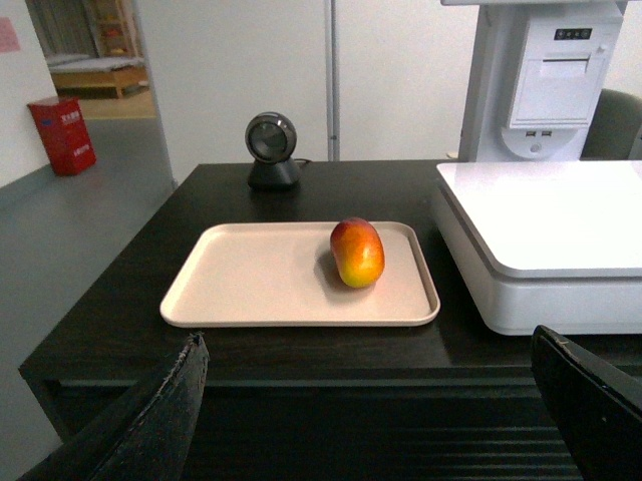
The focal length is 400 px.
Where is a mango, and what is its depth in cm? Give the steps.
Position in the image: (358, 252)
Edges: (334, 260), (383, 245)
Size in the image = √((383 − 334)² + (260 − 245)²) = 51 px
Actual size ≈ 5.9 cm
Distance = focal length × actual size ÷ size in the image = 400 × 5.9 ÷ 51 = 46.3 cm
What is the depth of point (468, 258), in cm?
43.0
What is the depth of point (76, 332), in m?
0.425
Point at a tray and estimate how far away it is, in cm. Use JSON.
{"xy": [252, 281], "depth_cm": 49.4}
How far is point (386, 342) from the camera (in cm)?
40.2
